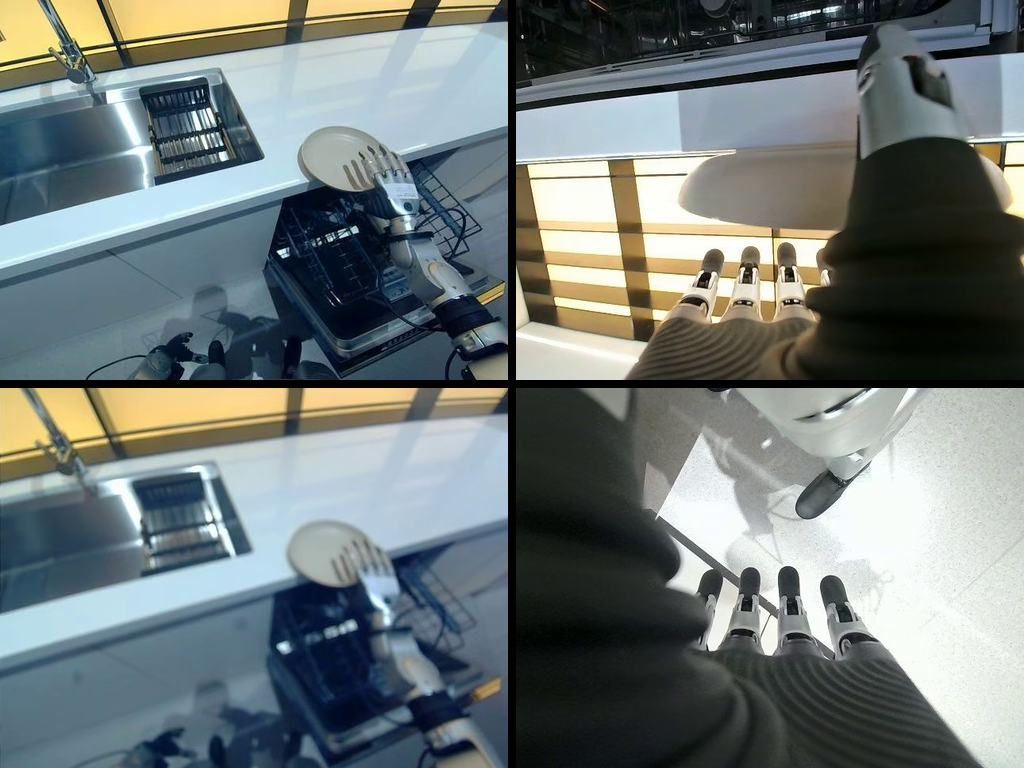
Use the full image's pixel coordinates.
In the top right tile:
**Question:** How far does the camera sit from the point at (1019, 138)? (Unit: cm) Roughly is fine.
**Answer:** Close to 12 cm.

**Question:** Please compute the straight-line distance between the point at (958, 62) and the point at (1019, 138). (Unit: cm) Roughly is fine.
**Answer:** My estimate is 5 cm.

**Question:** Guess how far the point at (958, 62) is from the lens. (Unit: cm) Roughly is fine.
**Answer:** I'd estimate 12 cm.

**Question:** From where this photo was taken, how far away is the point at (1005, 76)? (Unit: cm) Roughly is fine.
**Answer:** Approximately 12 cm.

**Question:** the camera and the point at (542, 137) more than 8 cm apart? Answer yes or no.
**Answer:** yes

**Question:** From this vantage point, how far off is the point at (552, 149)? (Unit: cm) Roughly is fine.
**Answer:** Approximately 19 cm.

